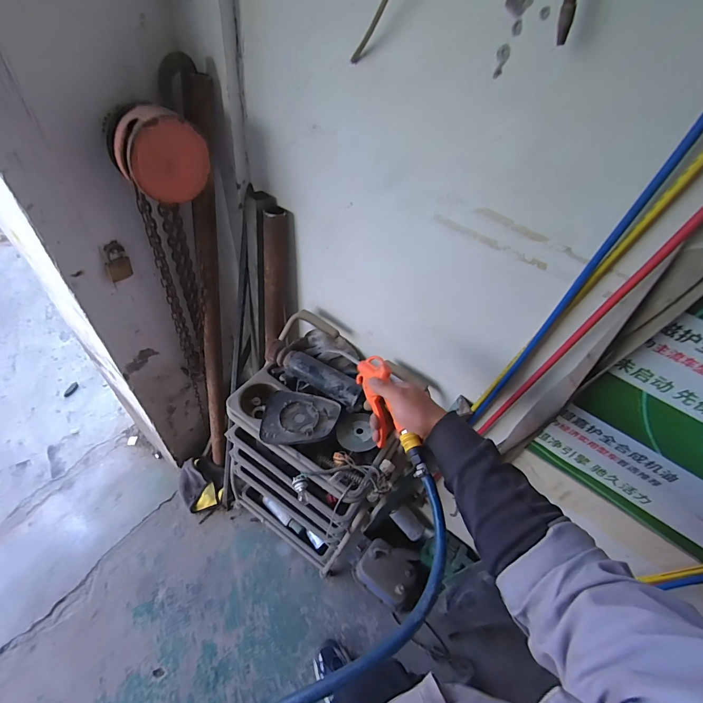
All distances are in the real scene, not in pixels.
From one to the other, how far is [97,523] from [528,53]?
5.523ft

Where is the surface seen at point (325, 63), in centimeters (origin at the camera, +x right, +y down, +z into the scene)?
(-4.0, -43.5, 53.4)

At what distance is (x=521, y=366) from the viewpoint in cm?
62.4

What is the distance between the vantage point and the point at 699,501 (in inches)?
22.04

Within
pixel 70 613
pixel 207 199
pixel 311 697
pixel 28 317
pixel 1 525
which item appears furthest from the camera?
pixel 28 317

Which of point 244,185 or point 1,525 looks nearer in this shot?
point 244,185

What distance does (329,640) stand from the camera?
1.112 m

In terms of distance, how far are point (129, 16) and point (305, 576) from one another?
4.919 feet

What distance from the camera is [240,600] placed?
1174mm

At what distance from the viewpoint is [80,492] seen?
1.320 metres

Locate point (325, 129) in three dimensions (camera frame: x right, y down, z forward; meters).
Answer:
(-0.044, -0.375, 0.597)

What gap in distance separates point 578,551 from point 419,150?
549mm

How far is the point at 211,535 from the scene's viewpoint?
4.199 ft

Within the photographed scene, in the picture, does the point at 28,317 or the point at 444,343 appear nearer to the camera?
the point at 444,343

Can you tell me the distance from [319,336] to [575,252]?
0.575 metres

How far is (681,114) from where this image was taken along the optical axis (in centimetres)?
35.6

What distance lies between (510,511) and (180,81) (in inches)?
32.27

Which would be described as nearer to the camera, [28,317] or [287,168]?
[287,168]

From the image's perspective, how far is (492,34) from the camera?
1.329ft

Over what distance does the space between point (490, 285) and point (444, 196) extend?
0.161 m

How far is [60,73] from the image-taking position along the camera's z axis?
528 millimetres

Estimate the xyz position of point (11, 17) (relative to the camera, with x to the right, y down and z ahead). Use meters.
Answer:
(-0.445, -0.437, 0.462)

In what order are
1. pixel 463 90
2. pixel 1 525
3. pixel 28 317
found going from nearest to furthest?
pixel 463 90 → pixel 1 525 → pixel 28 317
